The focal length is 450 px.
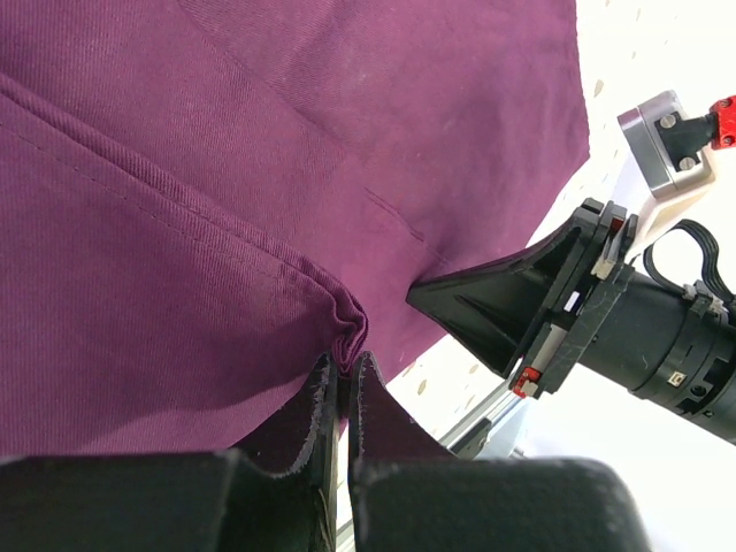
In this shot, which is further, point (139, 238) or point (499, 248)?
point (499, 248)

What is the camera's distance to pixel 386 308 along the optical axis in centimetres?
27.8

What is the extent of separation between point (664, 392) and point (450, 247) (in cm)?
14.8

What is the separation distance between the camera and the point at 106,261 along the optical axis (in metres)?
0.134

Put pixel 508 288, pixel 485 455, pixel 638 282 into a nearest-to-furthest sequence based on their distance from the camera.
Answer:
1. pixel 485 455
2. pixel 638 282
3. pixel 508 288

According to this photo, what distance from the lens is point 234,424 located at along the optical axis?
7.85 inches

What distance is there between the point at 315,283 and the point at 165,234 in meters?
0.060

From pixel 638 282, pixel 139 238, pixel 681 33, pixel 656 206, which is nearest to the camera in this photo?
pixel 139 238

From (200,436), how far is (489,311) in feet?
0.543

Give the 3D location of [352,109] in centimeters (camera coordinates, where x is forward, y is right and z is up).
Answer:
(18.7, -1.0, 7.1)

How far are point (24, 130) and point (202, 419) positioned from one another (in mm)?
124

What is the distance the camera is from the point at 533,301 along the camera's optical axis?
24.3cm

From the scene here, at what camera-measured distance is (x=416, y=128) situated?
0.222 metres

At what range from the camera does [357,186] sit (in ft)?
0.690

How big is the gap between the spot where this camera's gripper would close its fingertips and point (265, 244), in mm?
55

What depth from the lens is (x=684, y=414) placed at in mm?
212

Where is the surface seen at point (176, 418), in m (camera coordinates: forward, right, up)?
(0.178, -0.080, -0.055)

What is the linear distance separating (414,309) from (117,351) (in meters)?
0.192

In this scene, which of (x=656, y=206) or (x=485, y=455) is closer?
(x=485, y=455)

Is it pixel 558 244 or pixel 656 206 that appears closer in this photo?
pixel 656 206

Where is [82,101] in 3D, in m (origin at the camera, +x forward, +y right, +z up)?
(0.118, -0.078, 0.047)

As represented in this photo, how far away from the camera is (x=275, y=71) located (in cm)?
15.4

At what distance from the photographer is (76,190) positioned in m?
0.122

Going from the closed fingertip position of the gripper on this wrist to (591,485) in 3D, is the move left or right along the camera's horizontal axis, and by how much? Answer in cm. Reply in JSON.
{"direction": "right", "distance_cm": 2.4}

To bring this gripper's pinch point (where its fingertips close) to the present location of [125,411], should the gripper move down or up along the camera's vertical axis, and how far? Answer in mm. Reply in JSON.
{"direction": "down", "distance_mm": 23}

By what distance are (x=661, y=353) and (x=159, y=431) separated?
0.223 m

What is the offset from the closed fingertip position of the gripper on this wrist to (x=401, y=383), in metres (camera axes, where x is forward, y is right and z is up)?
(0.215, 0.030, -0.060)
